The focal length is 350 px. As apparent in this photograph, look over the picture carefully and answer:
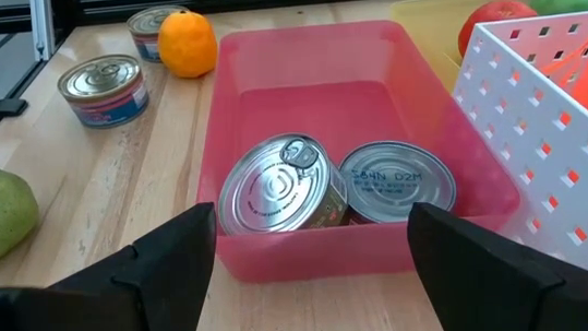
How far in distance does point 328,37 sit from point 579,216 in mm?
278

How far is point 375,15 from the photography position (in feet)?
1.802

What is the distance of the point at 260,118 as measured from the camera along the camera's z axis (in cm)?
37.5

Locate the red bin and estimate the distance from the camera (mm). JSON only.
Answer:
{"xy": [252, 71], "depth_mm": 392}

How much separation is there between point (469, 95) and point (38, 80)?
515mm

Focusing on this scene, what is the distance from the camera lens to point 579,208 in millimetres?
173

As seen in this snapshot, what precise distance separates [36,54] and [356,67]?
459 mm

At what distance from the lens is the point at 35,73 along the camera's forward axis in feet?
1.519

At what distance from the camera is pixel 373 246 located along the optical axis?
0.214 meters

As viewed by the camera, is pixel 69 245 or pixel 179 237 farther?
pixel 69 245

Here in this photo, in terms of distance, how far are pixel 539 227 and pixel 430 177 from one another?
7.4 cm

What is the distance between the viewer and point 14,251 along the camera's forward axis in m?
0.269

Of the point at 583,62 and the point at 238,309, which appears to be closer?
the point at 238,309

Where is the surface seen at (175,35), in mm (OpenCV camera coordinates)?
(-139, -152, 398)

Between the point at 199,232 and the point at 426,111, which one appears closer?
the point at 199,232

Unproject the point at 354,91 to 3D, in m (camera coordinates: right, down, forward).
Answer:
(0.068, -0.085, 0.402)

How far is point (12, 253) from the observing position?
26.7 cm

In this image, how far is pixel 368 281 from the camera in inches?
9.72
